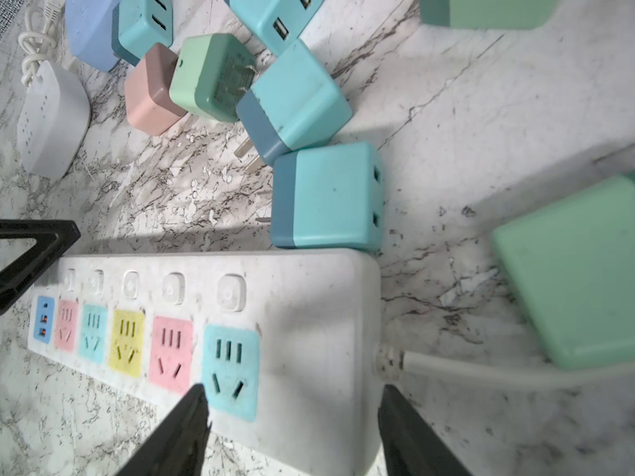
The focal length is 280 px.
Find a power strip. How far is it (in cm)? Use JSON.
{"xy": [261, 325], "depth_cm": 11.0}
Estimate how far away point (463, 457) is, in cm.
10.3
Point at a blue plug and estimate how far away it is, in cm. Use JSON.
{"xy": [278, 19], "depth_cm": 15.1}
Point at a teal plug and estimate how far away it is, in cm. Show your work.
Location: (294, 109)
Opposite edges: (252, 141), (330, 76)
Size in the image = sqrt((330 - 252)**2 + (141 - 76)**2) = 102 px
Real size ~ 4.5 cm
Depth = focal length * real size / size in the image = 280 * 4.5 / 102 = 12.4 cm
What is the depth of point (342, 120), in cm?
13.5
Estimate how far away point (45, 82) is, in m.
0.29
